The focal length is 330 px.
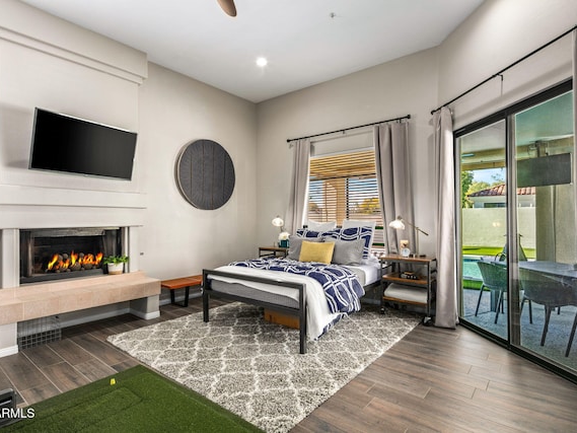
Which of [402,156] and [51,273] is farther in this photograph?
[402,156]

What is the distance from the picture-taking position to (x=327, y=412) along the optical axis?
2.13 meters

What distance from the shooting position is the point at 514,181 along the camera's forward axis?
3.06 meters

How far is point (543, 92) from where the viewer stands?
2.68 meters

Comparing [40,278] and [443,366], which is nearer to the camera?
[443,366]

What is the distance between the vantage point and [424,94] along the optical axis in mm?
4413

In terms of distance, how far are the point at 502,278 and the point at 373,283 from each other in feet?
4.79

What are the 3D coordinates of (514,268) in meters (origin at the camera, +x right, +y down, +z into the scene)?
(2.08, 0.48, 3.06)

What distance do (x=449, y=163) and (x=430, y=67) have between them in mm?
1478

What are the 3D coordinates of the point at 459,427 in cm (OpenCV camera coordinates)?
(102, 126, 197)

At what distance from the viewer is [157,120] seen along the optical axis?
15.6ft

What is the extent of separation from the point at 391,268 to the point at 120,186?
3778mm

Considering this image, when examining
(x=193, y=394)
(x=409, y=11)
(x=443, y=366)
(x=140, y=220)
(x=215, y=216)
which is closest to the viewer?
(x=193, y=394)

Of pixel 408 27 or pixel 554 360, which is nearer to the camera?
pixel 554 360

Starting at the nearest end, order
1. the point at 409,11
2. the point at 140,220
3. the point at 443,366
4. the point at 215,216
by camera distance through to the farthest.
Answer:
the point at 443,366 → the point at 409,11 → the point at 140,220 → the point at 215,216

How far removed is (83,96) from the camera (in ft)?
12.6

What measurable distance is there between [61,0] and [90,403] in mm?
3721

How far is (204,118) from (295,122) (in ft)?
5.11

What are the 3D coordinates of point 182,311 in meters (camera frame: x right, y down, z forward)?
(-1.42, 1.27, 4.38)

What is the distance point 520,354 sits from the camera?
2.95 meters

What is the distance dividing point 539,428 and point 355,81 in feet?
15.0

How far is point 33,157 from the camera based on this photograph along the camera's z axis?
3.30 meters

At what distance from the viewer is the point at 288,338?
3373 mm
